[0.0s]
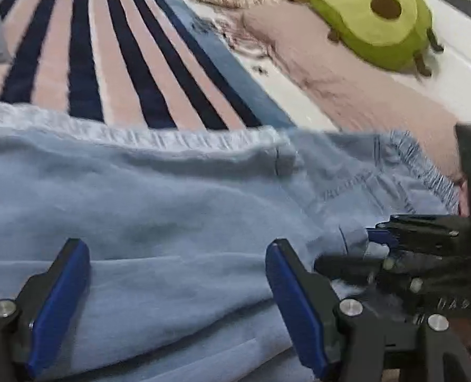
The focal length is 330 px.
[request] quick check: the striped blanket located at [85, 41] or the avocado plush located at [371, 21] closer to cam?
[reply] the striped blanket
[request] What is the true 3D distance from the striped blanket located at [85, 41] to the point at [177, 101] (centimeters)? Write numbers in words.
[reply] seventeen centimetres
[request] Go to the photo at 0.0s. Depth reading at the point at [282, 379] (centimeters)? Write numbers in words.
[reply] fifteen centimetres
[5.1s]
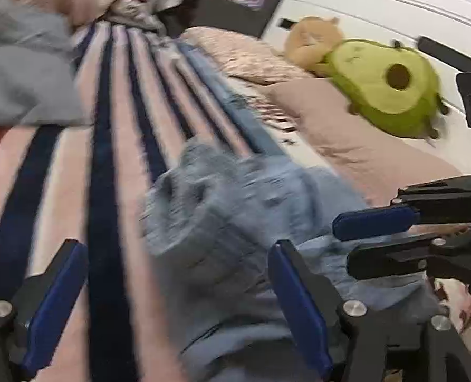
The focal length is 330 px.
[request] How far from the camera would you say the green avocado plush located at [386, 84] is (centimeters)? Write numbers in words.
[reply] eighty-one centimetres
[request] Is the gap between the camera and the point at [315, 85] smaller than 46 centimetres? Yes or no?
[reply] no
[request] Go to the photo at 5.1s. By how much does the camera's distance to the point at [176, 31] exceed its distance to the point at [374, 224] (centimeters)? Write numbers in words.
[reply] one hundred seventy-nine centimetres
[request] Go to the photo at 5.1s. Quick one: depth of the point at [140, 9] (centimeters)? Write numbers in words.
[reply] one hundred seventy-nine centimetres
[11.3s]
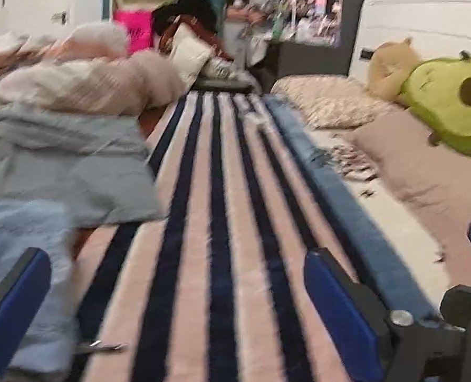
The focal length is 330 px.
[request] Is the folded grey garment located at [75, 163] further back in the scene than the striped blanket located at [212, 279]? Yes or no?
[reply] yes
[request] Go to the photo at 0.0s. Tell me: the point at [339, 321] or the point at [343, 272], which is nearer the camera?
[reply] the point at [339, 321]
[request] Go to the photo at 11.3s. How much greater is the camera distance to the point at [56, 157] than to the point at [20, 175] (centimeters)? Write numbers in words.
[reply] six centimetres
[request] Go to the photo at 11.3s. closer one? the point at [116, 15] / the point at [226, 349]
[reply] the point at [226, 349]
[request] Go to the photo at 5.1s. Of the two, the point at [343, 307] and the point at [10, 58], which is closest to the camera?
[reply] the point at [343, 307]
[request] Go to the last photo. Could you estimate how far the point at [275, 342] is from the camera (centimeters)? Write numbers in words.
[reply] thirty-one centimetres
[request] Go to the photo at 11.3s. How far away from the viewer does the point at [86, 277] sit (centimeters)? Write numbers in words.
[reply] thirty-six centimetres
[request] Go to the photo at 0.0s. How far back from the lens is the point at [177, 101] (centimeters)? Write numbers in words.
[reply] thirty-five centimetres
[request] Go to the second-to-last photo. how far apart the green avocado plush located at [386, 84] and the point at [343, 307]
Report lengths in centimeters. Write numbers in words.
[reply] eighty-nine centimetres
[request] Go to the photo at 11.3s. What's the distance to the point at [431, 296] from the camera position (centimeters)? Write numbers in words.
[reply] thirty-eight centimetres
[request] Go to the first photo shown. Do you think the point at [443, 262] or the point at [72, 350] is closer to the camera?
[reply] the point at [72, 350]
